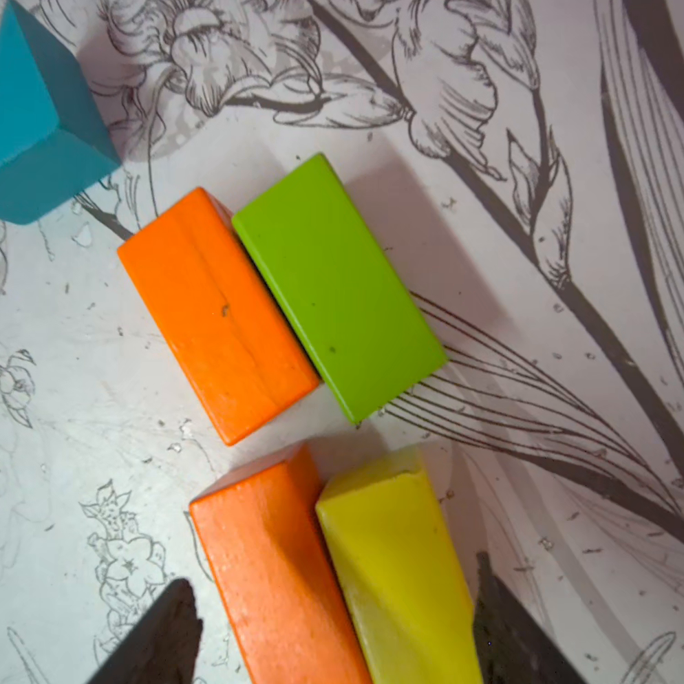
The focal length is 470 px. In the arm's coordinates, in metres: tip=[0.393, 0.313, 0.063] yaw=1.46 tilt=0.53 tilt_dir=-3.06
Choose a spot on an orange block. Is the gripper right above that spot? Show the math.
Orange block: at (250, 371)
Going straight down, the gripper lands at: (346, 554)
Error right in the image ≈ -0.025 m
Error up in the image ≈ 0.045 m
Image right, in the arm's axes = (cos(yaw), sin(yaw)) = (cos(1.46), sin(1.46)) = (0.111, 0.994)
Image up, in the arm's axes = (-sin(yaw), cos(yaw)) = (-0.994, 0.111)
Move = error right · image right + error up · image up = -0.025 · (0.111, 0.994) + 0.045 · (-0.994, 0.111) = (-0.048, -0.020) m
Target = tip + move = (0.393, 0.313) + (-0.048, -0.020) = (0.345, 0.293) m
Distance to move = √((-0.048)² + (-0.020)²) = 0.052 m
Lined up (within 0.02 m)? 0.052 ≥ 0.02, so no
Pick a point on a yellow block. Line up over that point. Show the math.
Yellow block: at (378, 509)
Going straight down, the gripper lands at: (346, 554)
Error right in the image ≈ 0.009 m
Error up in the image ≈ 0.011 m
Image right, in the arm's axes = (cos(yaw), sin(yaw)) = (cos(1.46), sin(1.46)) = (0.111, 0.994)
Image up, in the arm's axes = (-sin(yaw), cos(yaw)) = (-0.994, 0.111)
Move = error right · image right + error up · image up = 0.009 · (0.111, 0.994) + 0.011 · (-0.994, 0.111) = (-0.010, 0.010) m
Target = tip + move = (0.393, 0.313) + (-0.010, 0.010) = (0.383, 0.323) m
Distance to move = √((-0.010)² + 0.010²) = 0.014 m
Already lined up (within 0.02 m)? 0.014 < 0.02, so yes
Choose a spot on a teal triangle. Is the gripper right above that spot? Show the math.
Teal triangle: at (38, 148)
Going straight down, the gripper lands at: (346, 554)
Error right in the image ≈ -0.089 m
Error up in the image ≈ 0.104 m
Image right, in the arm's axes = (cos(yaw), sin(yaw)) = (cos(1.46), sin(1.46)) = (0.111, 0.994)
Image up, in the arm's axes = (-sin(yaw), cos(yaw)) = (-0.994, 0.111)
Move = error right · image right + error up · image up = -0.089 · (0.111, 0.994) + 0.104 · (-0.994, 0.111) = (-0.113, -0.077) m
Target = tip + move = (0.393, 0.313) + (-0.113, -0.077) = (0.280, 0.236) m
Distance to move = √((-0.113)² + (-0.077)²) = 0.137 m
Lined up (within 0.02 m)? 0.137 ≥ 0.02, so no
